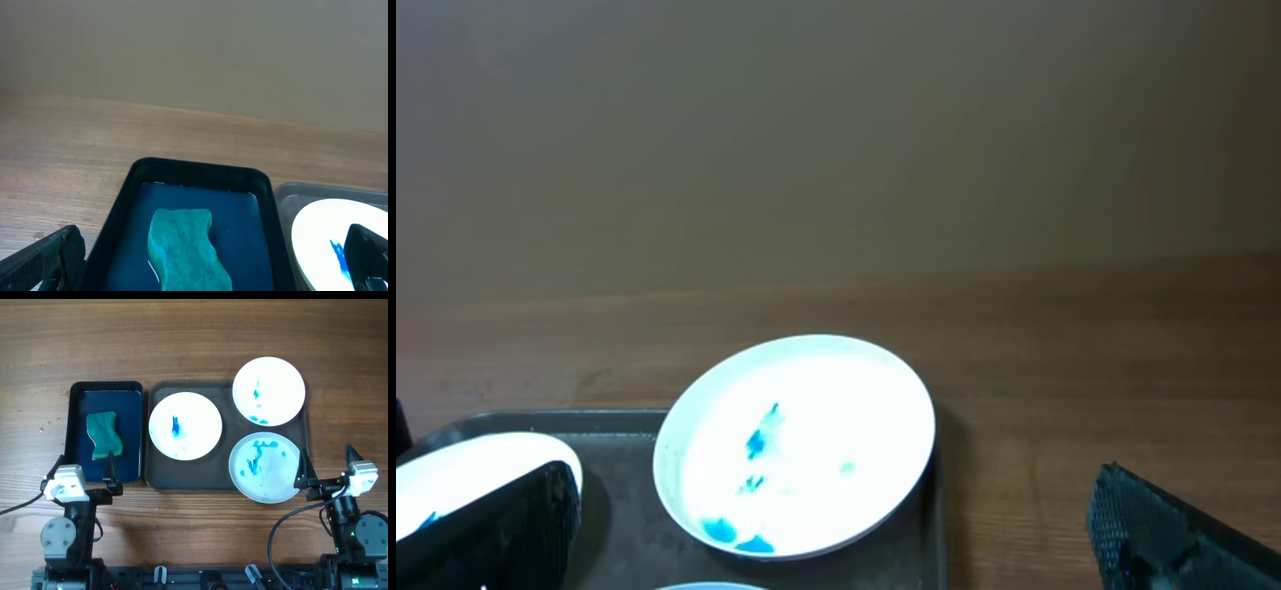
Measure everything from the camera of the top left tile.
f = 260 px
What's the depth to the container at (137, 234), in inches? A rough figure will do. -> 12 inches or so.
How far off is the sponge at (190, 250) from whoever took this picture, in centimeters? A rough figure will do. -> It's 26 centimeters away.
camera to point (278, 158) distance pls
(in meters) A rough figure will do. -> Roughly 0.47 meters.
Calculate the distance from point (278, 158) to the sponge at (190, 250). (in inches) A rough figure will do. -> Around 11 inches, point to point.
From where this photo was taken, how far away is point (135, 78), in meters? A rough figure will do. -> Depth: 0.60 meters.
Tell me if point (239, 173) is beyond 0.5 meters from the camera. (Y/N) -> N
